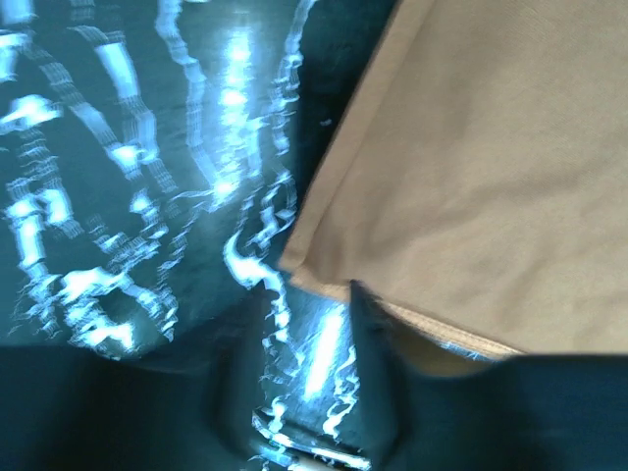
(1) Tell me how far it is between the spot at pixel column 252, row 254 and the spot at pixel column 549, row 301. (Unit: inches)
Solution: 5.2
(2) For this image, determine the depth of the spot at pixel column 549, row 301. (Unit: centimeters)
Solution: 16.8
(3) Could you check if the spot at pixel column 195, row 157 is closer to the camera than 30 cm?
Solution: yes
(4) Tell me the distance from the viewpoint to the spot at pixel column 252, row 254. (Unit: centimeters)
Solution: 16.4
